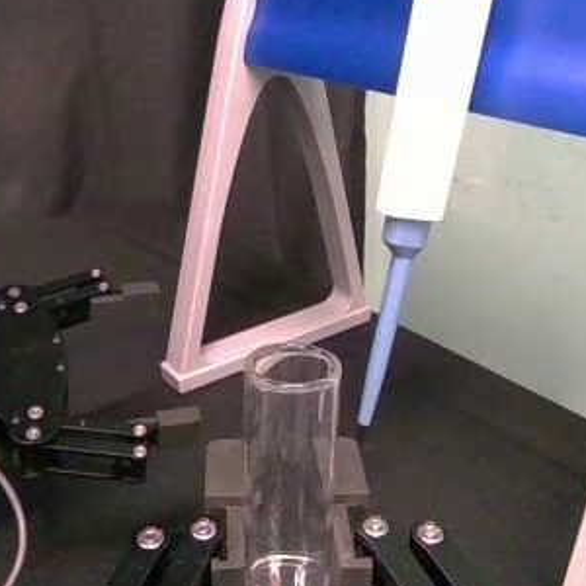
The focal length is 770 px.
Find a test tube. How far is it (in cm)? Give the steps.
Location: (284, 573)
Edges: (247, 482), (333, 482)
Apparent size = 333 - 247 = 86 px
Real size ≈ 1.6 cm
Distance from the camera = focal length · real size / apparent size = 770 · 1.6 / 86 = 14.3 cm
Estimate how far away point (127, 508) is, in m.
0.406
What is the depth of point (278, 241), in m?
0.957
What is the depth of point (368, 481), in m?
0.427
